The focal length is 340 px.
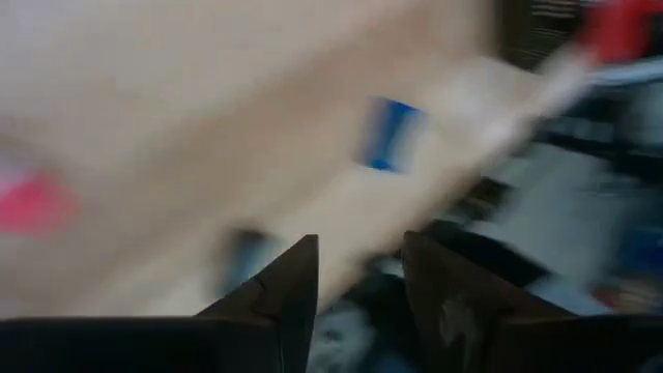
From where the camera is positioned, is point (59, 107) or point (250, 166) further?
point (250, 166)

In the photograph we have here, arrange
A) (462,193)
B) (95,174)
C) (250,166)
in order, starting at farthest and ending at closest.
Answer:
(462,193) → (250,166) → (95,174)

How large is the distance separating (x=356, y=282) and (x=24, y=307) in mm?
283

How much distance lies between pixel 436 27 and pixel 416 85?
5.4 cm

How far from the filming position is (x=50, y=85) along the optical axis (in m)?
0.167

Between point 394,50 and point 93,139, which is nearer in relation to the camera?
point 93,139

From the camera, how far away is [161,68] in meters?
0.192

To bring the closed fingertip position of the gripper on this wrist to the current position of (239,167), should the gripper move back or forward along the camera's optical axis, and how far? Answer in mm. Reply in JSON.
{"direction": "forward", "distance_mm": 137}

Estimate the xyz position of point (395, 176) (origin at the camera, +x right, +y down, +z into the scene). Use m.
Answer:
(0.065, -0.014, 0.355)

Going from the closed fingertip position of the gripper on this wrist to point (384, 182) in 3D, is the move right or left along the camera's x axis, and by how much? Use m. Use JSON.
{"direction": "right", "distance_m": 0.043}

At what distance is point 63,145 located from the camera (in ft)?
0.589

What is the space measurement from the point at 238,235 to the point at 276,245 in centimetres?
4.0

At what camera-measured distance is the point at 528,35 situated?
1.173 ft

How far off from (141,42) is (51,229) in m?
0.118

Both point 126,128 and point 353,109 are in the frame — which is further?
point 353,109

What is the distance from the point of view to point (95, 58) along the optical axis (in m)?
0.173

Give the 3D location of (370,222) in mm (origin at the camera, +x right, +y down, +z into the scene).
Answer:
(39, 35, 360)

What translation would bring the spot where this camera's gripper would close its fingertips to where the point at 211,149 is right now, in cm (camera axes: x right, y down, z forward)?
(-9.3, -4.6, 11.9)

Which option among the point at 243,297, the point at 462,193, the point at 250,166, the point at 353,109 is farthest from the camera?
the point at 462,193

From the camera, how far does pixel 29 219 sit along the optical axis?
181 millimetres

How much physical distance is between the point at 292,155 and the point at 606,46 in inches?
20.32

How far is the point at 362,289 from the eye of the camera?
0.395 m

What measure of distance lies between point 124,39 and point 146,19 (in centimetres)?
1.6

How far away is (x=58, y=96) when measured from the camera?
0.170 m

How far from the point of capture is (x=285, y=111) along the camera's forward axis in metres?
0.250

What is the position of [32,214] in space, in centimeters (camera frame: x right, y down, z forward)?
(-16.6, 1.4, 18.3)

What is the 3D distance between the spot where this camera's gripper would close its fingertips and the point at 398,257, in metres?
0.322
